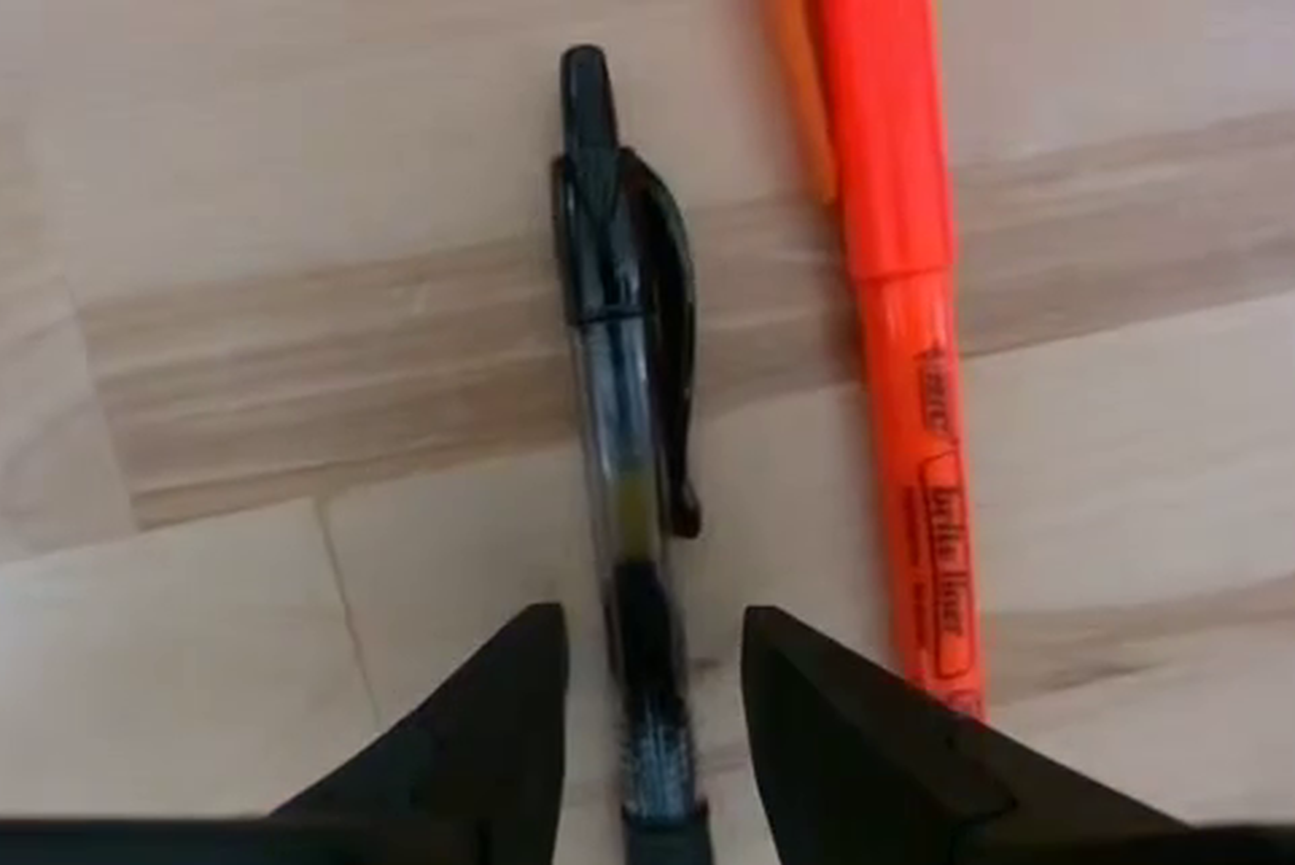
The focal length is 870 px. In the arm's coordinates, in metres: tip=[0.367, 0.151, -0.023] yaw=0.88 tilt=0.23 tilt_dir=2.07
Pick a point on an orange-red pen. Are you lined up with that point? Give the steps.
Orange-red pen: at (857, 49)
Going straight down, the gripper lands at: (646, 634)
Error right in the picture ≈ 0.015 m
Error up in the picture ≈ 0.062 m
Picture right, in the arm's axes = (cos(yaw), sin(yaw)) = (cos(0.88), sin(0.88)) = (0.637, 0.771)
Picture up, in the arm's axes = (-sin(yaw), cos(yaw)) = (-0.771, 0.637)
Move = error right × picture right + error up × picture up = 0.015 × (0.637, 0.771) + 0.062 × (-0.771, 0.637) = (-0.038, 0.051) m
Target = tip + move = (0.367, 0.151) + (-0.038, 0.051) = (0.329, 0.202) m
Length of the move = √((-0.038)² + 0.051²) = 0.064 m
Lined up (within 0.02 m)? 0.064 ≥ 0.02, so no
